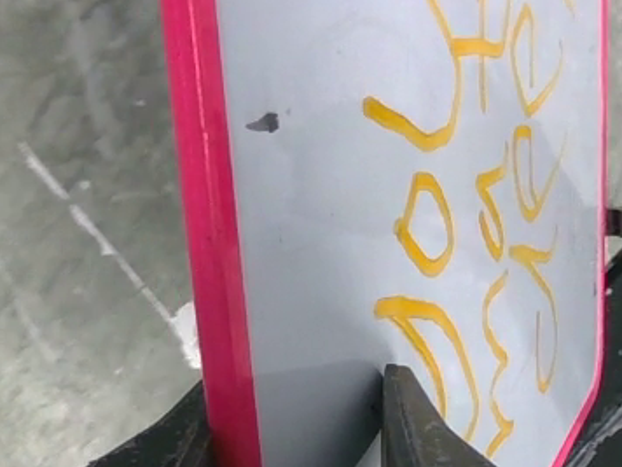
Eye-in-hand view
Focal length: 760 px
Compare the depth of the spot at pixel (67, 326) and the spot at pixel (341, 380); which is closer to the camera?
spot at pixel (341, 380)
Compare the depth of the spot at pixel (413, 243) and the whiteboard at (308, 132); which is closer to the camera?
whiteboard at (308, 132)
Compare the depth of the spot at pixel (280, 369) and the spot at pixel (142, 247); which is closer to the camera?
spot at pixel (280, 369)
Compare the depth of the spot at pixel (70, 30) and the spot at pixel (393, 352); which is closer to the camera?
spot at pixel (393, 352)
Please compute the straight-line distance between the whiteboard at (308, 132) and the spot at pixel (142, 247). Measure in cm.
18.9
